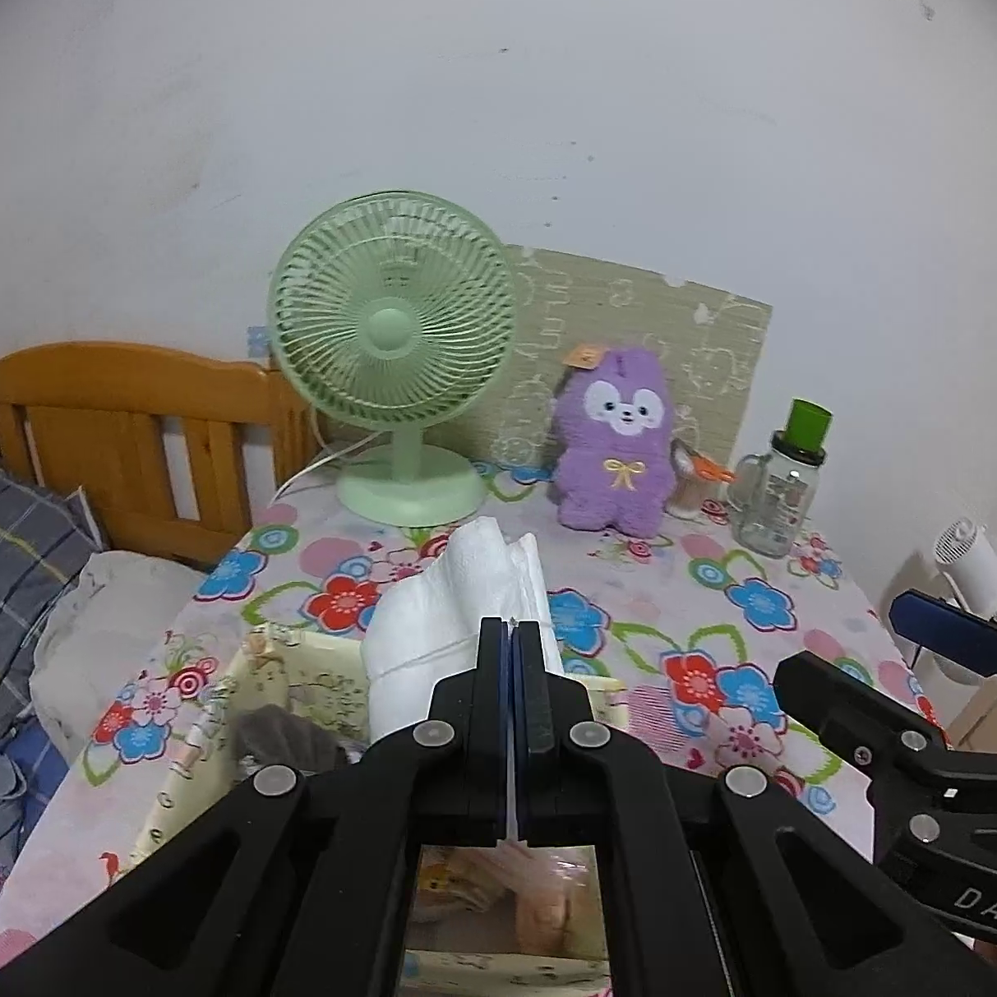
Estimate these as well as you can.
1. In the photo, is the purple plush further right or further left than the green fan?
right
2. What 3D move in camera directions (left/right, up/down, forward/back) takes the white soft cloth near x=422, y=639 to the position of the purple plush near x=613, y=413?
right: 5.8 inches, up: 5.5 inches, forward: 15.3 inches
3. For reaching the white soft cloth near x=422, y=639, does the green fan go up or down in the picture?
down
